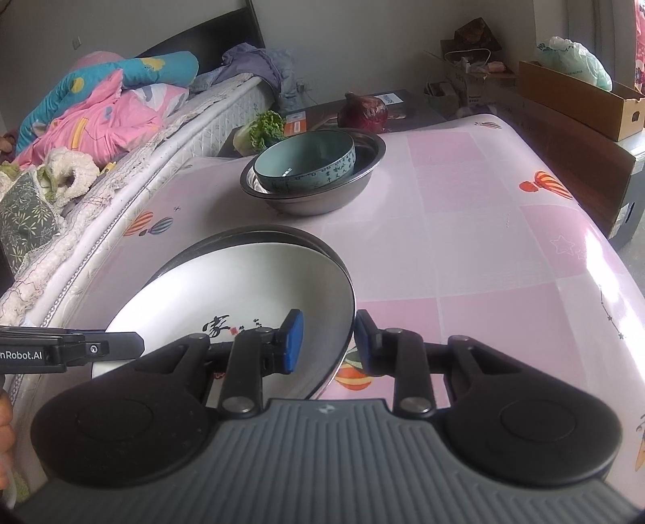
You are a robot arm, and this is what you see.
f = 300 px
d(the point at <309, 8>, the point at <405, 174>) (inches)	64.0
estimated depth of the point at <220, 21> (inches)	53.2
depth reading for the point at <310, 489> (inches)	1.4
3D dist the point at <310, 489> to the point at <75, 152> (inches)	34.5
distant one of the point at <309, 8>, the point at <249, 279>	point at <309, 8>
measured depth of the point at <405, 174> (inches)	13.9
